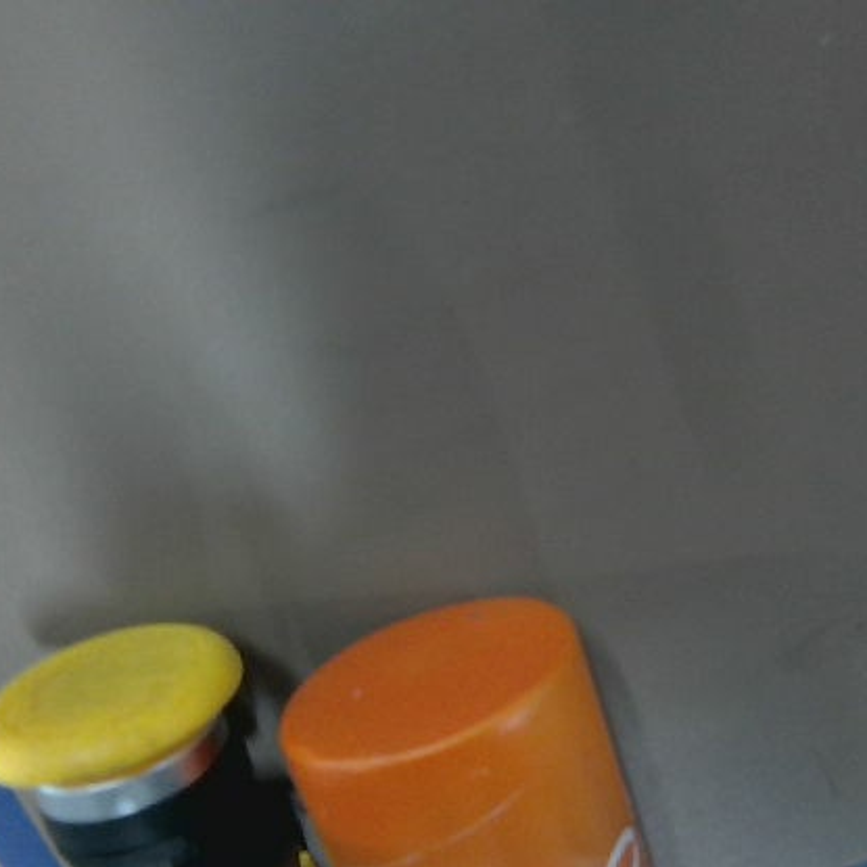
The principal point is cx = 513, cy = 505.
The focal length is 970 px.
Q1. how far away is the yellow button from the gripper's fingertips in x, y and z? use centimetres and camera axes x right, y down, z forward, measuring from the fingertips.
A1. -7.1, -2.8, -2.0

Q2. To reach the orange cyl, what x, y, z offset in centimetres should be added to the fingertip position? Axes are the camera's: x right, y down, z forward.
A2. -2.1, -2.5, -3.4

